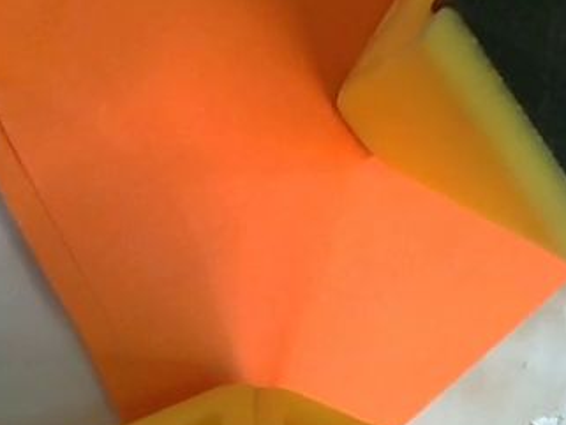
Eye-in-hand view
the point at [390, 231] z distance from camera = 11.0 cm
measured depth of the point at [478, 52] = 6.3 cm
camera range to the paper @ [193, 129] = 9.1 cm
